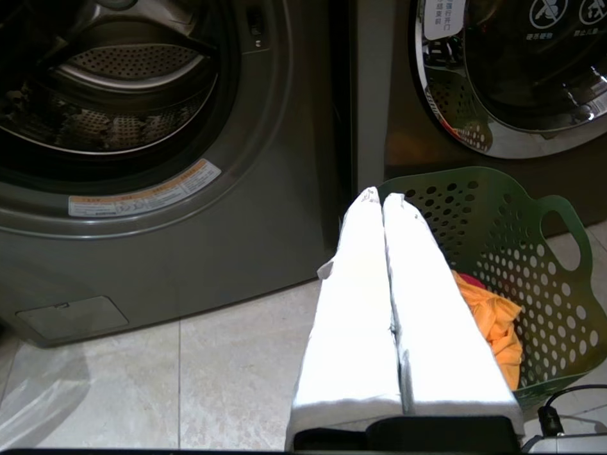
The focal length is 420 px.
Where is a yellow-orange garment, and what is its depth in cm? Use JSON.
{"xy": [495, 311], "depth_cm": 73.3}
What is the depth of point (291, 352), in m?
0.864
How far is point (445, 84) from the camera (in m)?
0.621
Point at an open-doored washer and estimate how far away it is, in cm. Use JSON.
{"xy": [136, 200], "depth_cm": 68.5}
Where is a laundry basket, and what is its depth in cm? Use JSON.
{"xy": [484, 215], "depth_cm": 81.4}
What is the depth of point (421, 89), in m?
0.622
